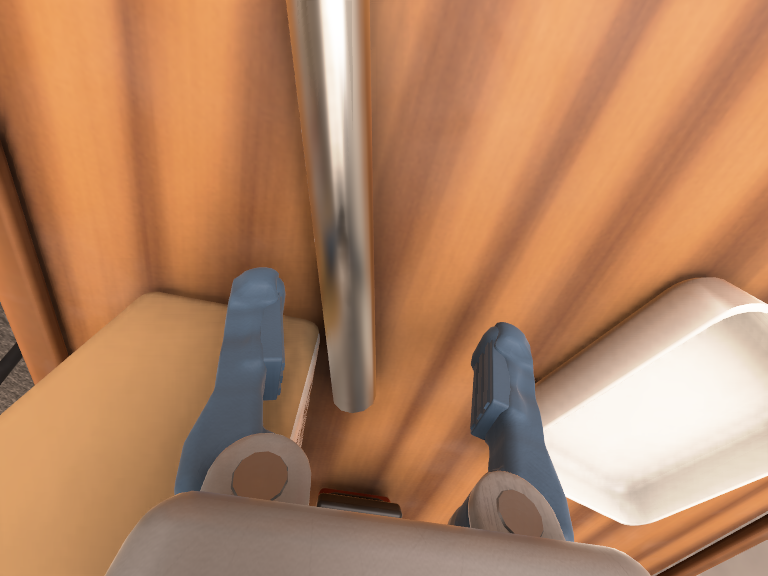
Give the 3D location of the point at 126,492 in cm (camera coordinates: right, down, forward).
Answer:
(-6.2, 4.9, 7.9)

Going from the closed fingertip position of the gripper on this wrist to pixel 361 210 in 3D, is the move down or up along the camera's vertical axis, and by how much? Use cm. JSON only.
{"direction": "up", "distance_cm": 3.7}

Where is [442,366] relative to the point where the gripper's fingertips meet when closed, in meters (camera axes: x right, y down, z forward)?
(0.030, 0.029, 0.047)

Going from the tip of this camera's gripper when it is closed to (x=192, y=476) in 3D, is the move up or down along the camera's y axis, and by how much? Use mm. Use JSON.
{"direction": "down", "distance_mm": 21}

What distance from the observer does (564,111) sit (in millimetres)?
109

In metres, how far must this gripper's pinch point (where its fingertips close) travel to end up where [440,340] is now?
0.049

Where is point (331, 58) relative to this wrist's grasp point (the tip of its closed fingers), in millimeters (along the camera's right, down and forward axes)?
(-14, -70, -39)

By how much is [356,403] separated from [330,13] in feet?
0.464

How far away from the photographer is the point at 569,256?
0.136 meters

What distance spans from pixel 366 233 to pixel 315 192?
2.2 centimetres

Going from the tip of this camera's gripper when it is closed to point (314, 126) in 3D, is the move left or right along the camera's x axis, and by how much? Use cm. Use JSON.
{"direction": "left", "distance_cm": 2.0}

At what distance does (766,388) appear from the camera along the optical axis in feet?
0.568

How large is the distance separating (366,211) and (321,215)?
0.015 metres

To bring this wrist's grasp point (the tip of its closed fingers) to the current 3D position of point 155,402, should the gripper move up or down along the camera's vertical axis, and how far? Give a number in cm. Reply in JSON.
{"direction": "down", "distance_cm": 2.3}

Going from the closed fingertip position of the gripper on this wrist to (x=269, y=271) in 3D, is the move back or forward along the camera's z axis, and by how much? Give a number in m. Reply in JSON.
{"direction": "back", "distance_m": 0.018}

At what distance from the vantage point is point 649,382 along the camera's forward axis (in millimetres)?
171

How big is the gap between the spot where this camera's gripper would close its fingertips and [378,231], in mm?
35

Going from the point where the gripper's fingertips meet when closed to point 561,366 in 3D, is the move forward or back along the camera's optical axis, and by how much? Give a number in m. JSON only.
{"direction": "forward", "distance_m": 0.043}

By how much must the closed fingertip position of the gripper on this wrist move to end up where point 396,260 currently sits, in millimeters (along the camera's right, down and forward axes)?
(5, -23, 15)

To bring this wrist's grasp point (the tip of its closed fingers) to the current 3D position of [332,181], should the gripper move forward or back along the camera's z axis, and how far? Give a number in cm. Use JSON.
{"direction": "back", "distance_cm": 2.3}
